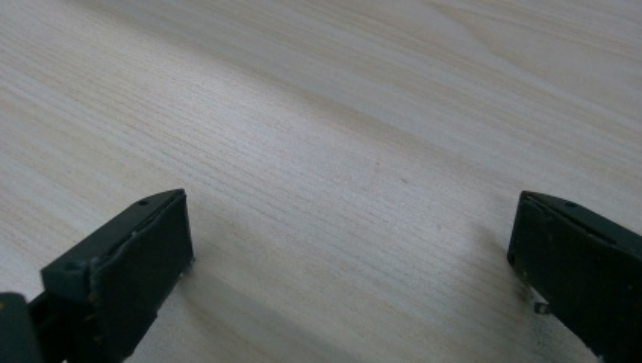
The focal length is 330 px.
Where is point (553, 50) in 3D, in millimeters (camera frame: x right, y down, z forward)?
(105, -59, 147)

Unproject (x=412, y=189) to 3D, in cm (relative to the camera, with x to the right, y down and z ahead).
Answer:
(3.3, 0.3, 11.9)

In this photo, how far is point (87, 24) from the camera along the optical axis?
0.149 m

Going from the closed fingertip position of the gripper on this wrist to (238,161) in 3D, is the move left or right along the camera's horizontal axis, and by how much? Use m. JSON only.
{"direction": "left", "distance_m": 0.039}

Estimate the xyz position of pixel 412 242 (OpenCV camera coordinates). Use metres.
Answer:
(0.031, 0.021, 0.111)

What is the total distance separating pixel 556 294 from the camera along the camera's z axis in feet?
0.244

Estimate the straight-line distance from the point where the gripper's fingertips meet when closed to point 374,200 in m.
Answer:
0.011

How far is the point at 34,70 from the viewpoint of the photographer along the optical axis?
138mm

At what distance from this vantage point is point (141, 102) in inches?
5.25

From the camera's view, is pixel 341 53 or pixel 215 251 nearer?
pixel 215 251

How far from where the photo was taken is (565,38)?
0.491ft

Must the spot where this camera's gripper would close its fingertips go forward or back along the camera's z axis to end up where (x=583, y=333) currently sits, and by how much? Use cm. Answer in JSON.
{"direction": "back", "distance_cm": 4.5}

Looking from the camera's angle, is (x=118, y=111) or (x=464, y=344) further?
(x=118, y=111)

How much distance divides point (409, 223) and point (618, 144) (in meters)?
0.090

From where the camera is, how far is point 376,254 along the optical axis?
0.357ft

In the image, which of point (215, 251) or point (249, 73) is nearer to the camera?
point (215, 251)

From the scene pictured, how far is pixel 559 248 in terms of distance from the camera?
7.3cm

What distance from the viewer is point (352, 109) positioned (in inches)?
5.24

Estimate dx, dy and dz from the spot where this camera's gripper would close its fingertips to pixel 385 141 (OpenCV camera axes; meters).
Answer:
(0.016, -0.022, 0.014)

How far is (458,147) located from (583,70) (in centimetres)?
7.3

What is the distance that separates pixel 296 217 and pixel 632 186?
0.122m

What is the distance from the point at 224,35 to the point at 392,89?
0.264 feet

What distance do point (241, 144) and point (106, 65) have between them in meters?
0.071

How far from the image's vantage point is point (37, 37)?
14.5 cm
